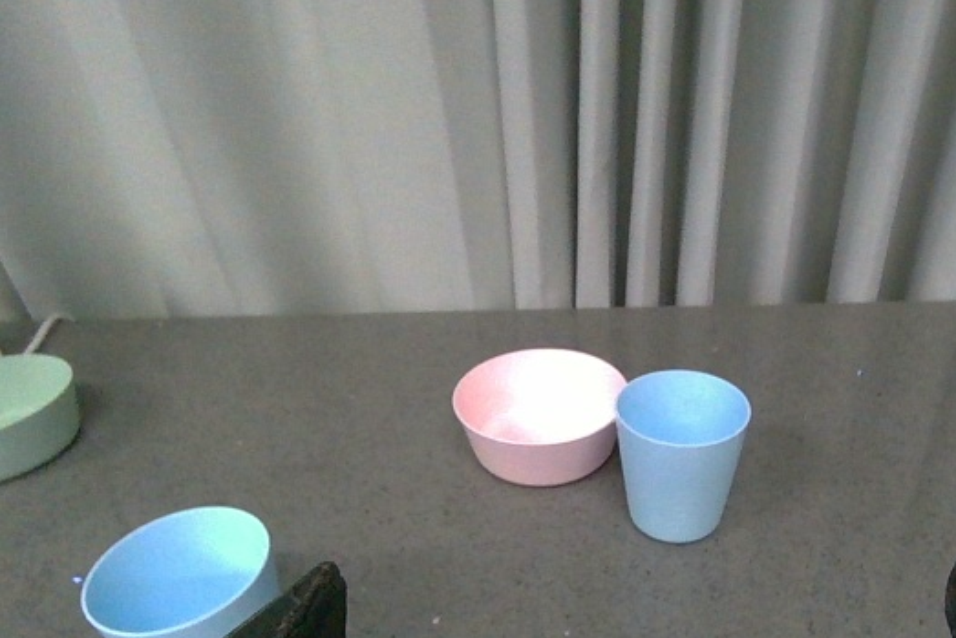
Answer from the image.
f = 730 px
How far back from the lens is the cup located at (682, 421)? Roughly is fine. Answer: 46 centimeters
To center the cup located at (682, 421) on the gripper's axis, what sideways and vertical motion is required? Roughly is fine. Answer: right by 5 centimeters; down by 16 centimeters
